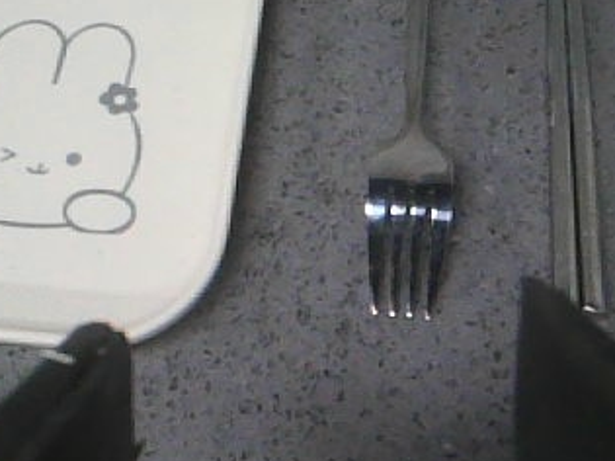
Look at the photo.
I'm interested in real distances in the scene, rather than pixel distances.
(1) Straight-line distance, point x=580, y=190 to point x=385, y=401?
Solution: ~3.3 in
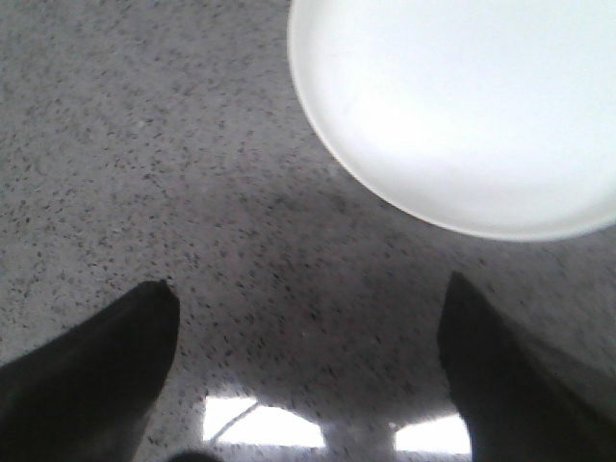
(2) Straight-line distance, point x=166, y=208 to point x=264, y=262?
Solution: ~2.2 in
